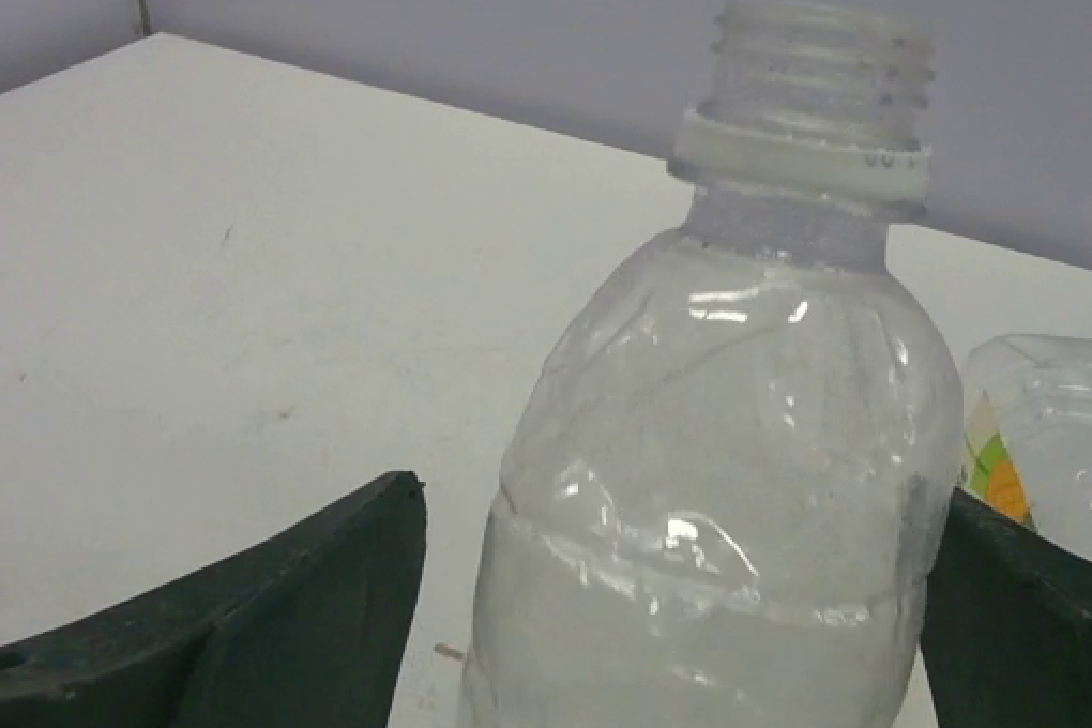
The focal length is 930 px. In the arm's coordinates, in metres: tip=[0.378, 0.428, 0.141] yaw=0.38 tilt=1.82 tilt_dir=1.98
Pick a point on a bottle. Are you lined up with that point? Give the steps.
Bottle: at (718, 512)
Where the gripper would land if lowered vertically: (663, 491)
Gap right in the picture ≈ 0.004 m
Gap up in the picture ≈ -0.027 m
Picture right, in the arm's axes = (cos(yaw), sin(yaw)) = (cos(0.38), sin(0.38)) = (0.929, 0.371)
Picture up, in the arm's axes = (-sin(yaw), cos(yaw)) = (-0.371, 0.929)
Move = gap right * picture right + gap up * picture up = 0.004 * (0.929, 0.371) + (-0.027) * (-0.371, 0.929) = (0.014, -0.024) m
Goal = tip + move = (0.378, 0.428) + (0.014, -0.024) = (0.392, 0.404) m
Length of the move = sqrt(0.014^2 + (-0.024)^2) = 0.028 m
Lined up (within 0.02 m)? 0.028 >= 0.02, so no
